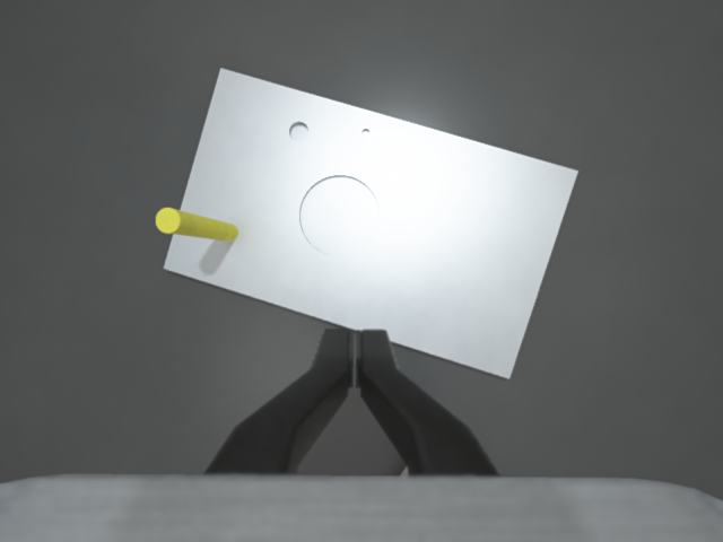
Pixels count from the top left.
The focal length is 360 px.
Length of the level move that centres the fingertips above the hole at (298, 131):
0.103 metres
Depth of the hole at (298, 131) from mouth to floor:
0.004 metres
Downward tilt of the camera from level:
86°
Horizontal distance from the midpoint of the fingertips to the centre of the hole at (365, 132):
0.095 metres
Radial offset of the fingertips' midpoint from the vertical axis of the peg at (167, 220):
0.085 metres
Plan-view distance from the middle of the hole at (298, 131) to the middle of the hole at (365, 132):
0.036 metres
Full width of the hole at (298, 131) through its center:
0.011 metres
